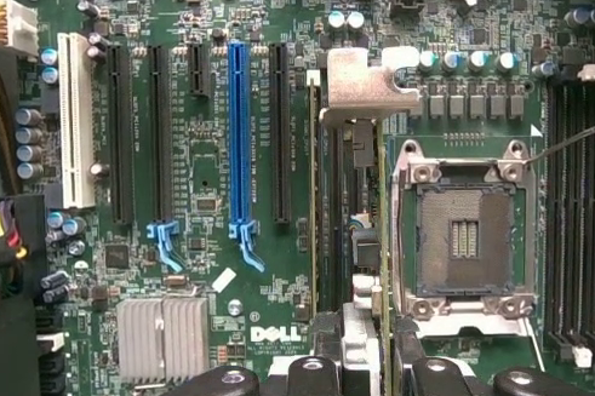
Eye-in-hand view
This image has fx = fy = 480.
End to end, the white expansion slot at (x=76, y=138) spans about 0.09 m.
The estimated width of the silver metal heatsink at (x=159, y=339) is 0.04 m.
